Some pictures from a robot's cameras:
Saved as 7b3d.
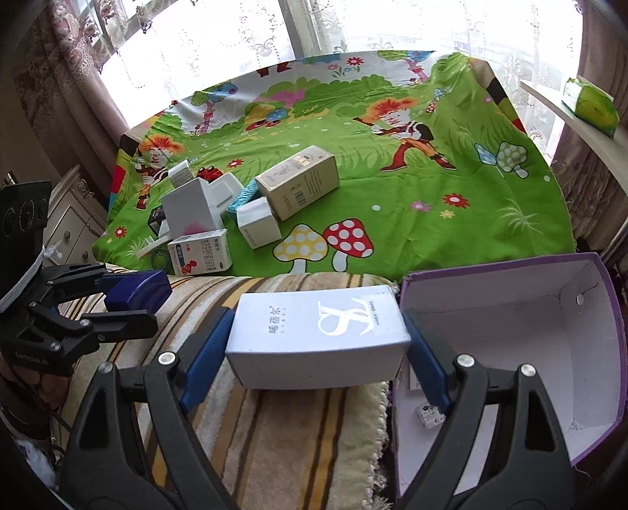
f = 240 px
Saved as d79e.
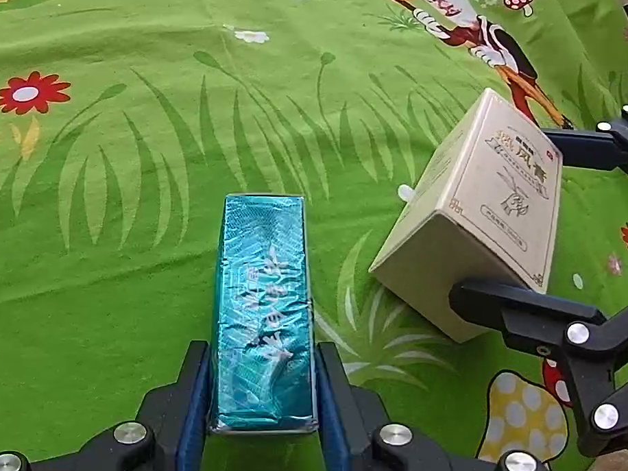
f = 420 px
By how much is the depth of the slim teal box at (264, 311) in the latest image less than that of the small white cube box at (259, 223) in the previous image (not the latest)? 6.2 inches
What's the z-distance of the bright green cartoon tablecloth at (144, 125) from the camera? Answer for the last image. 7.1 inches
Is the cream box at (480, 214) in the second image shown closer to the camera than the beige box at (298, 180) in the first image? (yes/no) Yes
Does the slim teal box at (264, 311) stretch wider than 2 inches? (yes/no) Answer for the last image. No
